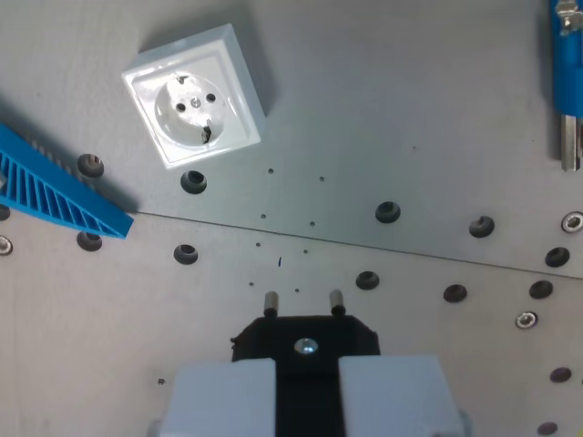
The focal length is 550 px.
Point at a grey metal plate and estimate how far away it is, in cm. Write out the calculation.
Position in the image: (412, 104)
Opposite edges: (40, 138), (555, 138)
Span in the image = 555 − 40 = 515 px
Real span ≈ 34.2 cm
Depth = focal length × real span / span in the image = 550 × 34.2 / 515 = 36.5 cm
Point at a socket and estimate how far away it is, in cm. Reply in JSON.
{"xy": [191, 88], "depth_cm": 31.7}
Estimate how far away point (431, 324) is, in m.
0.45
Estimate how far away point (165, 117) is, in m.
0.32
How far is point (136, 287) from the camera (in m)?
0.43
